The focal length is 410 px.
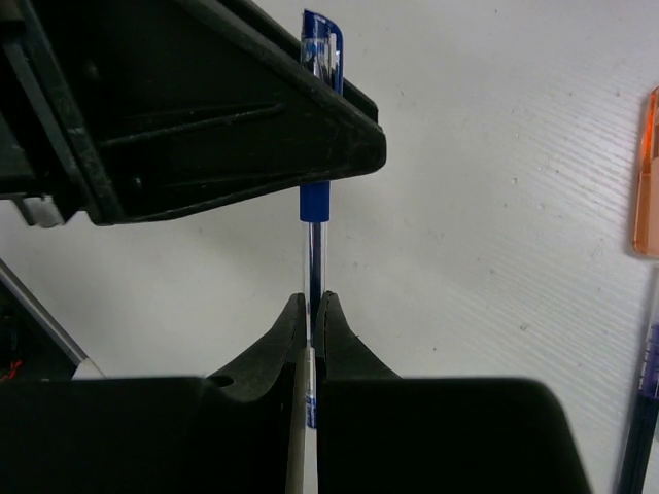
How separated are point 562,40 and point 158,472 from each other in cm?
26.6

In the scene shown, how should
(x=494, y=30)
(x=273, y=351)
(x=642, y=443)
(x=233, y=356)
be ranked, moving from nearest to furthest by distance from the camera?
(x=273, y=351) → (x=642, y=443) → (x=494, y=30) → (x=233, y=356)

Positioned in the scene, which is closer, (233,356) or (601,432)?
(601,432)

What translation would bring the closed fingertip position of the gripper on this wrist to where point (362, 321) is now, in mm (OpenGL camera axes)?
(25, -27, -113)

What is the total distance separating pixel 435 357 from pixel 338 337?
0.16m

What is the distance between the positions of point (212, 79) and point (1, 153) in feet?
0.18

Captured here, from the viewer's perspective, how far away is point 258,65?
105 mm

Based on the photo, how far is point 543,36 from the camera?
221 millimetres

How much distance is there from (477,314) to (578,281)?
5.5cm

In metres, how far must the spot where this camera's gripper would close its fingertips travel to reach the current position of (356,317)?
0.12

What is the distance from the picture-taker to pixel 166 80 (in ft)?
0.34

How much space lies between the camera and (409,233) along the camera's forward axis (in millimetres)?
251

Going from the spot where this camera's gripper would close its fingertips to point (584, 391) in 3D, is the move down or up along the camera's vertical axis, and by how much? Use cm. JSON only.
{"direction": "down", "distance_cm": 5.5}

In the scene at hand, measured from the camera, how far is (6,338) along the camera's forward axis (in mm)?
384

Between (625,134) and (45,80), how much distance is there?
24.4cm

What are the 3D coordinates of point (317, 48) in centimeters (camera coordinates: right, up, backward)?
(-0.4, 6.1, -12.3)

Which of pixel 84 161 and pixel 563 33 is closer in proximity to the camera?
pixel 84 161

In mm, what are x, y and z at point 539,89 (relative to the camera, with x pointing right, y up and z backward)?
(114, 88, -221)

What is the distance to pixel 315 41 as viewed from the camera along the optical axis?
4.81 inches

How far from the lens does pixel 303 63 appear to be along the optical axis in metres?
0.13

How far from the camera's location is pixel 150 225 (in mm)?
340

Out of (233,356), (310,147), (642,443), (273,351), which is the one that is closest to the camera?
(273,351)

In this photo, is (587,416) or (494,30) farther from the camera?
(494,30)

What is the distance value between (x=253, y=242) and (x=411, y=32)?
0.17m

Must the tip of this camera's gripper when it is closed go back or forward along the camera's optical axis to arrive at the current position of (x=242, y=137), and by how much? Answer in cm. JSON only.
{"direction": "back", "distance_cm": 3.4}

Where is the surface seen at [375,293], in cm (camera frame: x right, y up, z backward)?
(2.8, -2.8, -25.9)

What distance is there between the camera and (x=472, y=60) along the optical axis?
0.24 m
